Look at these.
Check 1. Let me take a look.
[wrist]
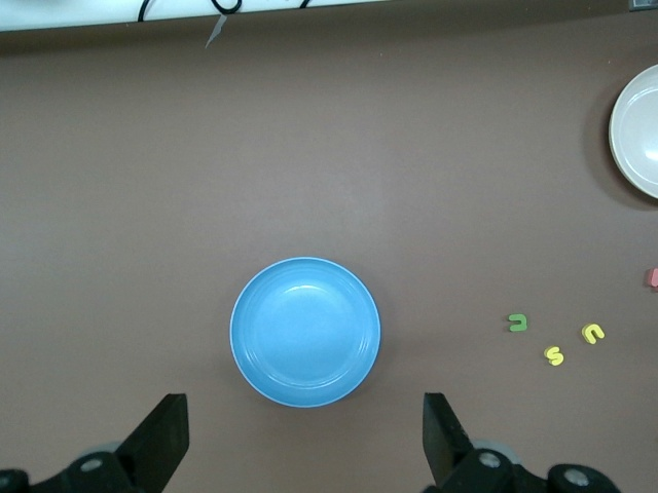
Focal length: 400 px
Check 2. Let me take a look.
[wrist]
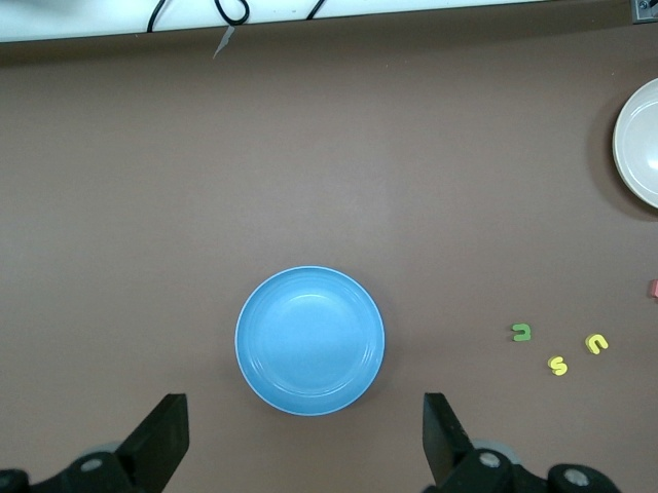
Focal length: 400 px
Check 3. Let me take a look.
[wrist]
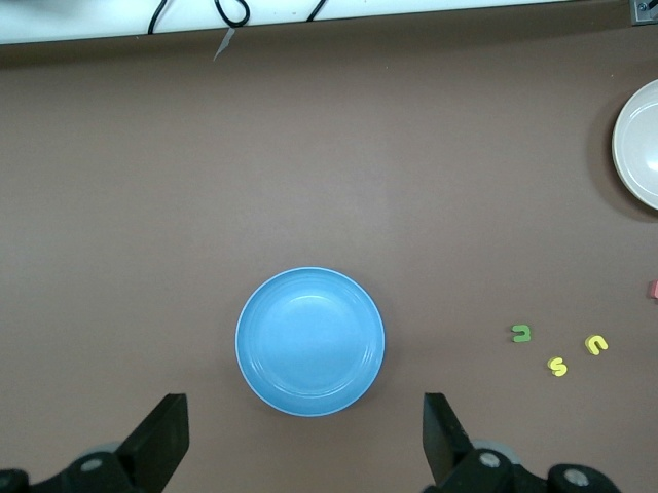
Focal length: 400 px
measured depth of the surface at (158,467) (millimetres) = 125
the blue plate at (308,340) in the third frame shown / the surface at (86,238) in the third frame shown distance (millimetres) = 348
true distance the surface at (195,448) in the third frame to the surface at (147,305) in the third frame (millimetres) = 209
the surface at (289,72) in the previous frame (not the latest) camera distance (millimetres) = 576
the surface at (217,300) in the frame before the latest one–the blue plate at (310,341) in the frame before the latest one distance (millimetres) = 143
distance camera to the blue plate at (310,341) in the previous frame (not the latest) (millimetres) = 547
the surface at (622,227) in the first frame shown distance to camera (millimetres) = 564
